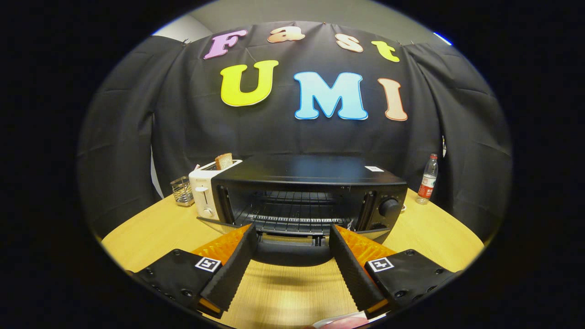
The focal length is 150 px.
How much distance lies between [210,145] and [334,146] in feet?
1.952

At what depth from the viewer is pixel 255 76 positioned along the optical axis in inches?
22.03

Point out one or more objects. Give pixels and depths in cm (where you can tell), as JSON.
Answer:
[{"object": "black toaster oven", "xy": [311, 176], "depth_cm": 24.1}, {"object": "wire rack", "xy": [292, 211]}, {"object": "small wire holder", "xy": [182, 191]}, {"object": "wooden table", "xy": [146, 228]}, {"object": "plastic water bottle", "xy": [428, 179]}, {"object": "white pop-up toaster", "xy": [204, 192], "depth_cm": 32.0}]

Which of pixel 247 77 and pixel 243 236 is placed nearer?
pixel 243 236

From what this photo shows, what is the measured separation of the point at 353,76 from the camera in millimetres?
557

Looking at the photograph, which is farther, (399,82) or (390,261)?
(399,82)

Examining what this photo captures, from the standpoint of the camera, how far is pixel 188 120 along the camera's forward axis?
23.08 inches

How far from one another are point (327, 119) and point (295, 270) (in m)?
0.636

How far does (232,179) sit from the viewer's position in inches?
8.62

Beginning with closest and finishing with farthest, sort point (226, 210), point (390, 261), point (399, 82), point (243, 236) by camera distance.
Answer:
point (390, 261) → point (243, 236) → point (226, 210) → point (399, 82)

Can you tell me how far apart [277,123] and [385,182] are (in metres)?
0.536

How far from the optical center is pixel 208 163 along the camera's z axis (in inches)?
25.55

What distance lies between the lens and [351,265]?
2.75 inches

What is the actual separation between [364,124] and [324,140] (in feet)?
0.715

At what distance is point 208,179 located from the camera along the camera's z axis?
12.31 inches

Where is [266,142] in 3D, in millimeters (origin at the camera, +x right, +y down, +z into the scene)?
(-134, -128, 639)

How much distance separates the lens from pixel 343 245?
3.76 inches

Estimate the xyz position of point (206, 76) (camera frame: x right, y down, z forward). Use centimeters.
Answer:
(-50.0, -57.9, 53.0)
